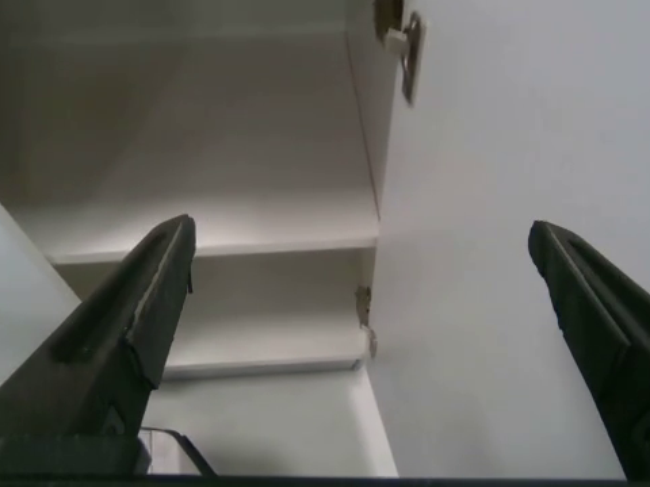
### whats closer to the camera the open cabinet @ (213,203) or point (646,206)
point (646,206)

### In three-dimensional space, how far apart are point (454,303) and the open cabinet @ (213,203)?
roughly 33.3 centimeters

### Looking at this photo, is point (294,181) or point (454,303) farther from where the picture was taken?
point (294,181)

